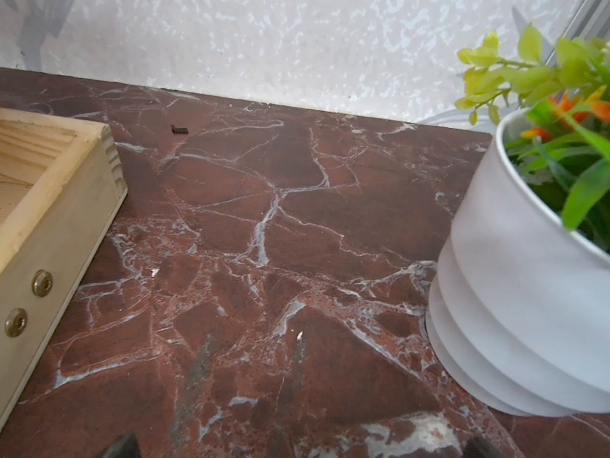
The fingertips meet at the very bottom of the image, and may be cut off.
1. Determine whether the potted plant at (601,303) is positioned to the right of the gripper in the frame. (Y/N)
Y.
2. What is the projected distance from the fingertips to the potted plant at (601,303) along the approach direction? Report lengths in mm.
27
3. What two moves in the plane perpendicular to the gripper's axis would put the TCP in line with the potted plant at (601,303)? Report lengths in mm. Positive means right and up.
97, 30
